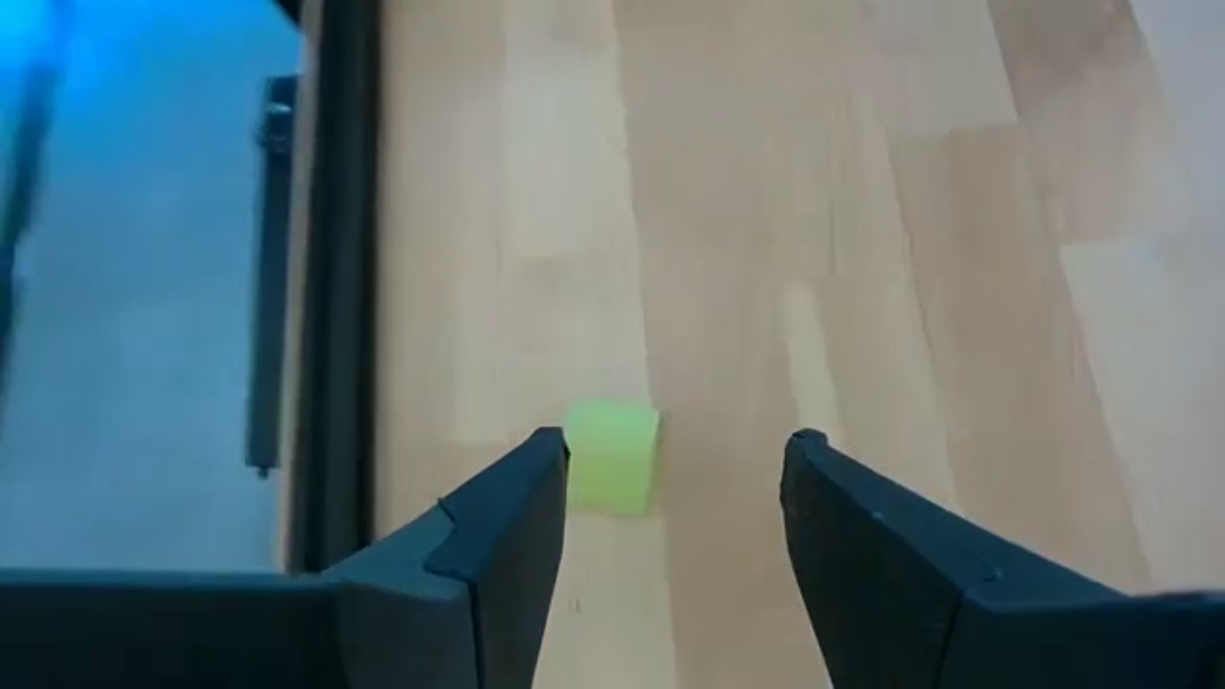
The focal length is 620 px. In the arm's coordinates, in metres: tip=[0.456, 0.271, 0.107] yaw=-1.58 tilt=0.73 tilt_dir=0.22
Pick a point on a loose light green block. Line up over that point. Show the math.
Loose light green block: pixel (613, 456)
Where the gripper would land: (712, 514)
Error right in the picture ~ -0.031 m
Error up in the picture ~ 0.018 m
Picture right, in the arm's axes = (cos(yaw), sin(yaw)) = (cos(-1.58), sin(-1.58)) = (-0.009, -1.000)
Picture up, in the arm's axes = (-sin(yaw), cos(yaw)) = (1.000, -0.009)
Move = error right * picture right + error up * picture up = -0.031 * (-0.009, -1.000) + 0.018 * (1.000, -0.009) = (0.018, 0.031) m
Goal = tip + move = (0.456, 0.271) + (0.018, 0.031) = (0.474, 0.302) m
Distance to move = sqrt(0.018**2 + 0.031**2) = 0.036 m
Lined up to begin with (within 0.02 m)? 0.036 >= 0.02, so no
